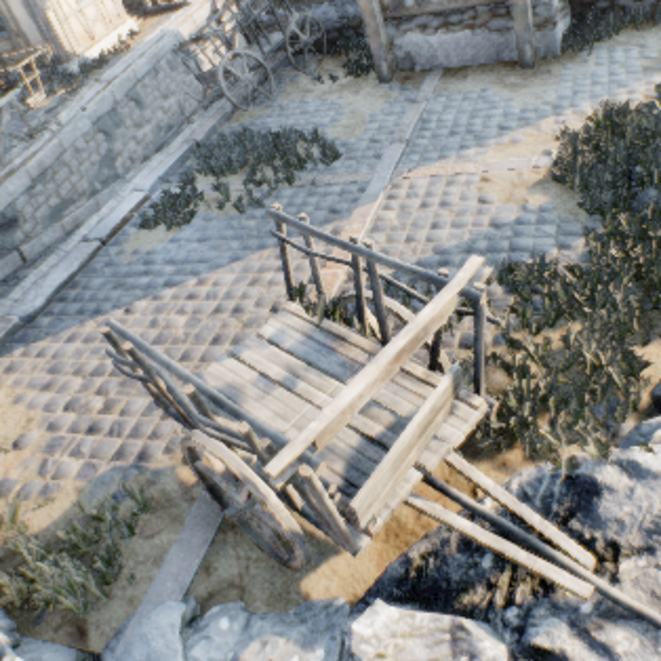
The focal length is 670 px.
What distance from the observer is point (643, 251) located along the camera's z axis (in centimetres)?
627

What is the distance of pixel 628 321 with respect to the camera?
5488mm

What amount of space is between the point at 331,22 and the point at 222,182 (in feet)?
20.9

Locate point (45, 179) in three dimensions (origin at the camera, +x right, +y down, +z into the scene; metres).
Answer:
(-5.96, -3.25, 14.32)

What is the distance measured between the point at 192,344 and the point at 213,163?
4.39 m

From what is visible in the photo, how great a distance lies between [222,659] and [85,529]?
1787mm

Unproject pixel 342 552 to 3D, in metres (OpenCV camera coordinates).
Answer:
(0.10, 1.53, 4.99)

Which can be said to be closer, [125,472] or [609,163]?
[125,472]

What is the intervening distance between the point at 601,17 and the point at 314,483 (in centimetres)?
1106

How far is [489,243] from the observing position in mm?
7275

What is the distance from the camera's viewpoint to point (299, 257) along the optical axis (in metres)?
8.13

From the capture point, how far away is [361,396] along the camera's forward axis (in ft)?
12.3

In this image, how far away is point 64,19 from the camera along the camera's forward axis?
60.1ft

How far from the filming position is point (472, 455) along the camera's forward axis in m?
5.26

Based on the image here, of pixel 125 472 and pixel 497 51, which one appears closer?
pixel 125 472

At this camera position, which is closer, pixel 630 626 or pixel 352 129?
pixel 630 626

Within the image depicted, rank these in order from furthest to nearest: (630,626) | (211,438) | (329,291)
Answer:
1. (329,291)
2. (211,438)
3. (630,626)

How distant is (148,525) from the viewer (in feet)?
18.7

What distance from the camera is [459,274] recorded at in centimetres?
422

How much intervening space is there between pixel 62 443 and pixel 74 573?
1793 millimetres

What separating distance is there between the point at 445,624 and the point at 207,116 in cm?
1115

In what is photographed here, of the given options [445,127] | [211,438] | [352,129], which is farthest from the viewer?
[352,129]

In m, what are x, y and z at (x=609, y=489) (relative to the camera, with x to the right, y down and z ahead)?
(1.70, 0.94, 4.12)
